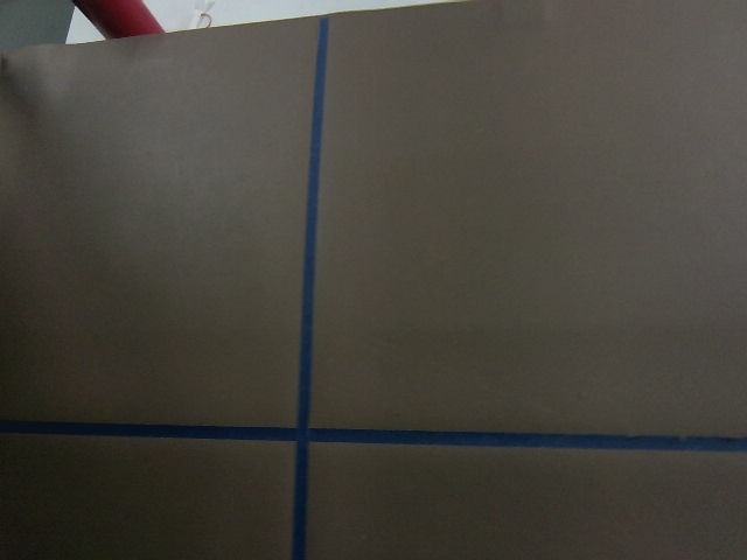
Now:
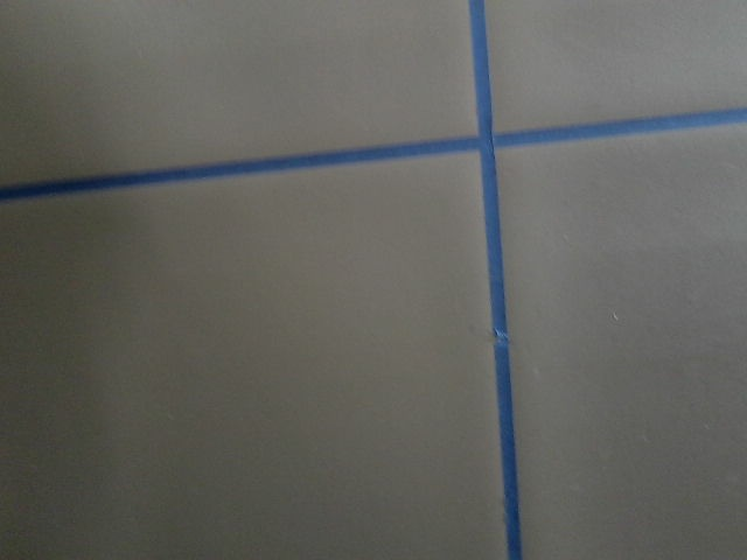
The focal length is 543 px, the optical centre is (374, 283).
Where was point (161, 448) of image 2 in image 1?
out of view
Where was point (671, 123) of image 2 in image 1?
[460, 438]
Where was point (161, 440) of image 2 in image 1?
out of view
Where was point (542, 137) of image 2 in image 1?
[348, 436]
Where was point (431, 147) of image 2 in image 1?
[257, 432]
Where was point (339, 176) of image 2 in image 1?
[180, 447]
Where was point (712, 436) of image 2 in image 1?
out of view
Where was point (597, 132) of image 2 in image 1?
[395, 438]
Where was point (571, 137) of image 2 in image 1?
[373, 439]
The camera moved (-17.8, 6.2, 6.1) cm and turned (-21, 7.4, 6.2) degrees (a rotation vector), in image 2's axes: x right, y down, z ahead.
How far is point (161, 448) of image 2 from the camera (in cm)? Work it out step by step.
Same point in image 1: out of view, so can't triangulate
Estimated depth ≈ 38.7 cm
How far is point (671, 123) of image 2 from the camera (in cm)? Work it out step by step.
Same point in image 1: (460, 438)
Lens distortion: small
Corrected for the turn = (460, 438) rotated by (21, -7.4, -6.2) degrees = (392, 228)
Parallax in x = 392 - 671 = -279 px
Pixels from centre = 392 - 374 = 18 px
Depth = (focal length * move right - pixels from centre * move ahead) / parallax = (543 * (-17.8) - 18 * 6.1) / (-279) = (-9665.4 - 109.8) / (-279) = -9775.2 / (-279) = 35.0 cm
